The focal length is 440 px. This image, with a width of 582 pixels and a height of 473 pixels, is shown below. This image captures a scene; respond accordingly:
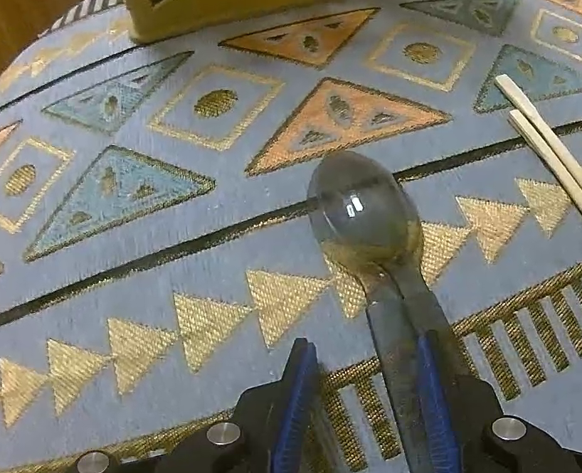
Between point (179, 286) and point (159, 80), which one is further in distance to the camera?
point (159, 80)

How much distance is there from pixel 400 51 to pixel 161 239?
14.4cm

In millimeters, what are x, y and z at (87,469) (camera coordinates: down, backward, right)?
(43, -69, -41)

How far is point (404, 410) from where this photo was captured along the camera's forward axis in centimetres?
12.3

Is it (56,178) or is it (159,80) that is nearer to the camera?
(56,178)

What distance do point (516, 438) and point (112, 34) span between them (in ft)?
0.904

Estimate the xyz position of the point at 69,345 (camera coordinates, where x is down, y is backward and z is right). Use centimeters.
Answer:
(3.9, -14.5, -8.4)

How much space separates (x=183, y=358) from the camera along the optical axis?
140mm

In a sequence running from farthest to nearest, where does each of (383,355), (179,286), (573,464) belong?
1. (179,286)
2. (383,355)
3. (573,464)

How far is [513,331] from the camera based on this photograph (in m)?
0.132

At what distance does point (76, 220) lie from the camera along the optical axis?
17.0cm

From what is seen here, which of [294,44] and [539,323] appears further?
[294,44]

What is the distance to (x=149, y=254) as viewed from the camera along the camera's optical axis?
0.159 metres

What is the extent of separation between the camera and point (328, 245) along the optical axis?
15.1 cm

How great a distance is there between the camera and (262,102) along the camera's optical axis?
190mm

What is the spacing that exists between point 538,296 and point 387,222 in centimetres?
6.1

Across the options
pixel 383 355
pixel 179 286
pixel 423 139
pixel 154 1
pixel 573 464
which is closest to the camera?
pixel 573 464

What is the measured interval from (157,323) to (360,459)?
0.081 meters

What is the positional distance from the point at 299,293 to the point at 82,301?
3.29 inches

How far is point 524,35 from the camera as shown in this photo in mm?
206

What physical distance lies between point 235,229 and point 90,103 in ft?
0.378

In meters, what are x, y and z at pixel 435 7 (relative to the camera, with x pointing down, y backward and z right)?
(-0.135, -0.220, 0.079)

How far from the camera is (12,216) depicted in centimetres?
17.5
